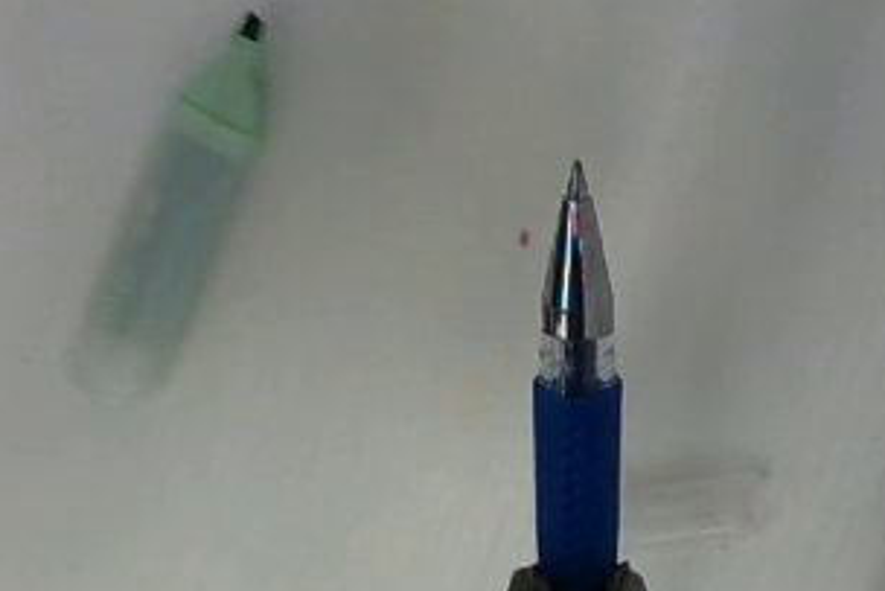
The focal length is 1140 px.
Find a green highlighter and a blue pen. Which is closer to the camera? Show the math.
Green highlighter: at (147, 298), depth ≈ 28.3 cm
Blue pen: at (580, 391), depth ≈ 12.8 cm
Depths: 12.8 < 28.3
Answer: blue pen
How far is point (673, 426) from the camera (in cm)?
25.5
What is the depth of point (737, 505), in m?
0.253
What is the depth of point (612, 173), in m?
0.251
